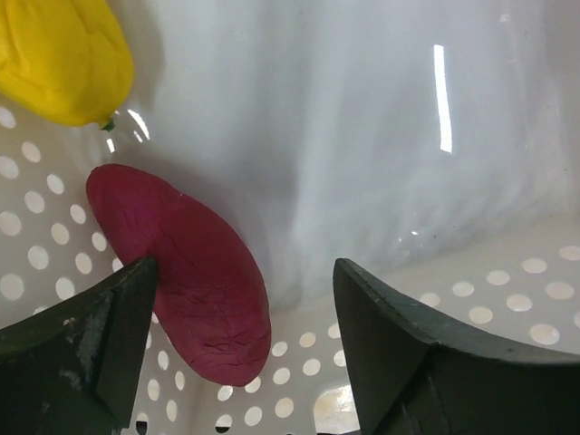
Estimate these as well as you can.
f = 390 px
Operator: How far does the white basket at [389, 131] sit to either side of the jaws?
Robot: 6.1 centimetres right.
